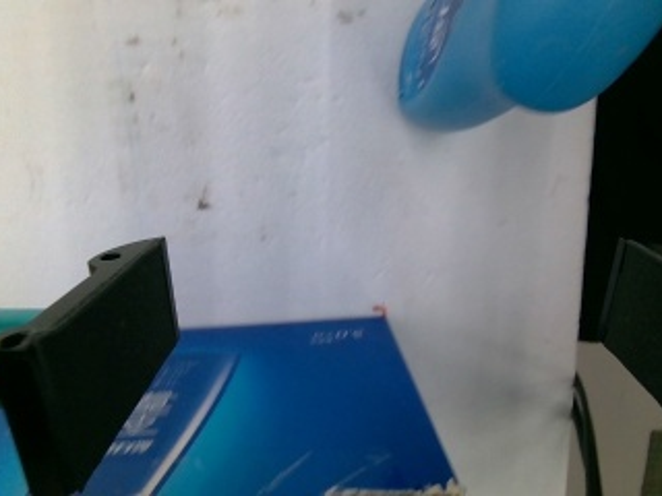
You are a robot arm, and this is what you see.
Guess how far point (209, 234) is from the lens. Measure in m. -> 0.290 m
Now find how far point (431, 302) is from point (209, 234). Measure in m. -> 0.154 m
In the actual world, point (369, 432) is how far from point (381, 116) (m)? -> 0.187 m
Say which is nearer to the lens: point (369, 432) or point (574, 230). -> point (369, 432)
What depth does the camera see point (578, 263) at (m)? -> 0.306 m
Is distance camera to point (381, 116) smaller than 0.21 m? -> no
How far into the scene is point (272, 346), counting from the camera (m)? -> 0.265 m
